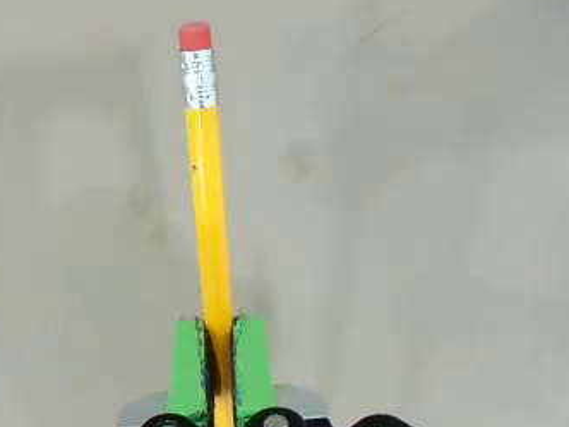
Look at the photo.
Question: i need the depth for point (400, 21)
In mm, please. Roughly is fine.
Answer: around 218 millimeters

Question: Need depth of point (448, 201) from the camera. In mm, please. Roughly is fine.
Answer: around 237 millimeters

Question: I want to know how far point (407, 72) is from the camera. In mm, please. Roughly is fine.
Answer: around 223 millimeters

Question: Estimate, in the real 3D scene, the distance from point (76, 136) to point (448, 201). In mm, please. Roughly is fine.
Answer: around 141 millimeters

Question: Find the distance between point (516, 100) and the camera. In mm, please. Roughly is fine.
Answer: around 234 millimeters

